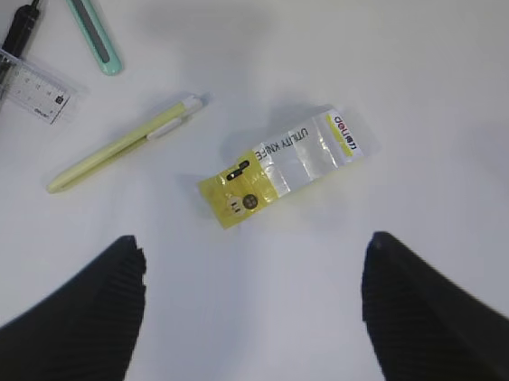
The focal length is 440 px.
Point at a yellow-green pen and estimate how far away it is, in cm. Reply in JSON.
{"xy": [171, 118], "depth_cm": 32.4}
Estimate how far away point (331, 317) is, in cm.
31.2
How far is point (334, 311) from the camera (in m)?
0.313
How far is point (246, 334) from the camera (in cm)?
31.4
